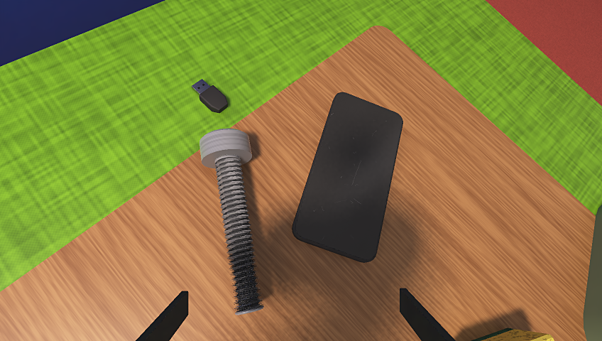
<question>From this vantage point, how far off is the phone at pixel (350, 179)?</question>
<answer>26.2 cm</answer>
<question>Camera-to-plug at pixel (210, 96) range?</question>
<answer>26.3 cm</answer>
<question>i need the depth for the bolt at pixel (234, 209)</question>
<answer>21.5 cm</answer>
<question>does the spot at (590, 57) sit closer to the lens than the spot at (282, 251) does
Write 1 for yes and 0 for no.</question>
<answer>0</answer>
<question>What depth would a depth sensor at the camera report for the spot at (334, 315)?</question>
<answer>23.0 cm</answer>
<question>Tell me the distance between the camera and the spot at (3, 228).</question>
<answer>20.9 cm</answer>
